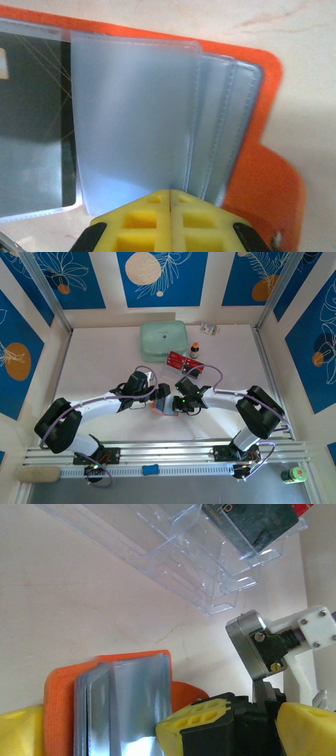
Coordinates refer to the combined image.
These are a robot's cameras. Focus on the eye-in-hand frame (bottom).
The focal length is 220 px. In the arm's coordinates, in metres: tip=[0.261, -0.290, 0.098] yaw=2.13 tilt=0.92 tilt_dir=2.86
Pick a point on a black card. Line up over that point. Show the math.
Black card: at (252, 519)
Where the gripper would land: (98, 697)
Offset right in the picture ~ 0.113 m
Offset up in the picture ~ 0.141 m
Picture right, in the arm's axes = (cos(yaw), sin(yaw)) = (cos(2.13), sin(2.13)) = (-0.531, 0.848)
Picture up, in the arm's axes = (-sin(yaw), cos(yaw)) = (-0.848, -0.531)
Move = offset right * picture right + offset up * picture up = 0.113 * (-0.531, 0.848) + 0.141 * (-0.848, -0.531) = (-0.180, 0.021) m
Target = tip + move = (0.261, -0.290) + (-0.180, 0.021) = (0.081, -0.269) m
Distance to move = sqrt((-0.180)**2 + 0.021**2) = 0.181 m
Lined up to begin with (within 0.02 m)? 0.181 >= 0.02, so no
